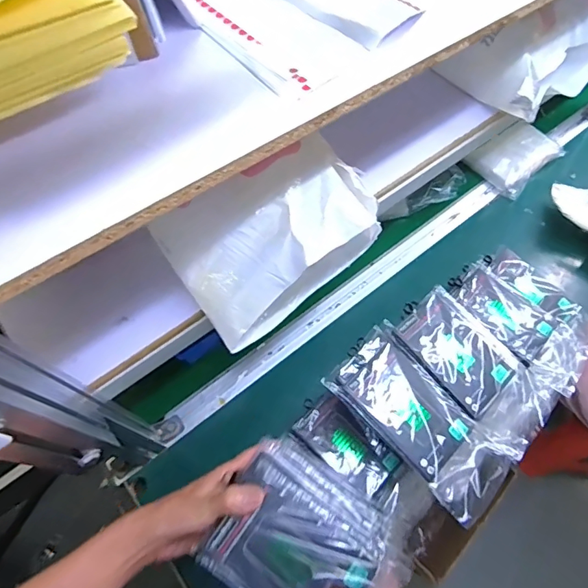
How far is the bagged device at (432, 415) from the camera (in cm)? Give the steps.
Opposite edges: (352, 351), (497, 491)
True size ≈ 22.9 cm
Size in the image = √((497 − 352)² + (491 − 351)²) = 202 px
Focal length ≈ 460 px
Distance from the camera = focal length × true size ÷ size in the image = 460 × 22.9 ÷ 202 = 52.1 cm
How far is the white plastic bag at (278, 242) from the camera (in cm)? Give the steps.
Opposite edges: (188, 292), (358, 174)
True size ≈ 24.1 cm
Size in the image = √((358 − 188)² + (292 − 174)²) = 207 px
Distance from the camera = focal length × true size ÷ size in the image = 460 × 24.1 ÷ 207 = 53.6 cm
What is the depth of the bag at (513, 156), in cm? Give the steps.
Opposite edges: (485, 181), (540, 131)
True size ≈ 16.3 cm
Size in the image = √((540 − 485)² + (181 − 131)²) = 74 px
Distance from the camera = focal length × true size ÷ size in the image = 460 × 16.3 ÷ 74 = 101.3 cm
